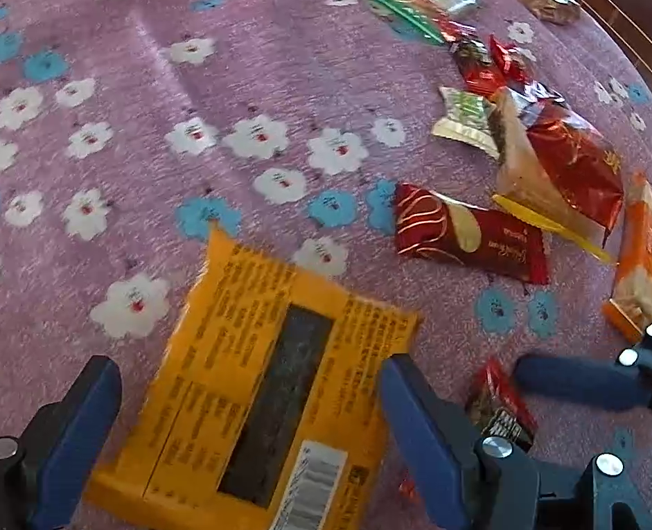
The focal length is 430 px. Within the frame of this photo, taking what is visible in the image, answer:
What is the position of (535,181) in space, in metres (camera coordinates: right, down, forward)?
(0.102, -0.038, 0.185)

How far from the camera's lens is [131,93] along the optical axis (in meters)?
0.166

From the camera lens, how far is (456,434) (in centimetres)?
8.5

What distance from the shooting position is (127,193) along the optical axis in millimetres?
148

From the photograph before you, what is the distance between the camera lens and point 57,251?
13.2cm

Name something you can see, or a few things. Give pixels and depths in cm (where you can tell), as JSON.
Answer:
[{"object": "yellow snack pack", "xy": [262, 417], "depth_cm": 12.2}, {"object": "purple flowered tablecloth", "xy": [104, 23], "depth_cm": 17.7}, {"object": "long red wafer pack", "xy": [467, 240], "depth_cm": 17.0}, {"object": "orange cracker pack", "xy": [650, 258]}]

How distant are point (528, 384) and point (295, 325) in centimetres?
10.1

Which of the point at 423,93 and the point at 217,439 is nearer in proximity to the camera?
the point at 217,439

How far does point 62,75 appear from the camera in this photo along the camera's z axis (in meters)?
0.160

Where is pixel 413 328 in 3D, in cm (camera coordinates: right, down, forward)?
(3.2, 2.2, 15.0)

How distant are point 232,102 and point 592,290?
0.203m

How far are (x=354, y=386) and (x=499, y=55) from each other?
0.230m

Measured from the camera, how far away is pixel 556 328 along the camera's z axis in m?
0.177

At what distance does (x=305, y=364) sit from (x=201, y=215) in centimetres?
6.7

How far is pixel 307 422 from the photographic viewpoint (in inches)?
4.89

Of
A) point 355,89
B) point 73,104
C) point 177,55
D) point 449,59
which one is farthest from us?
point 449,59

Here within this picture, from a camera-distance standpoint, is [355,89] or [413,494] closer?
[413,494]

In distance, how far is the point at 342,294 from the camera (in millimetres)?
146
